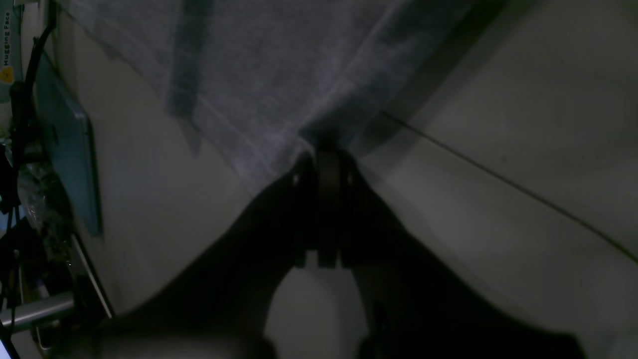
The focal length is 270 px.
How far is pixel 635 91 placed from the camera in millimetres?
59
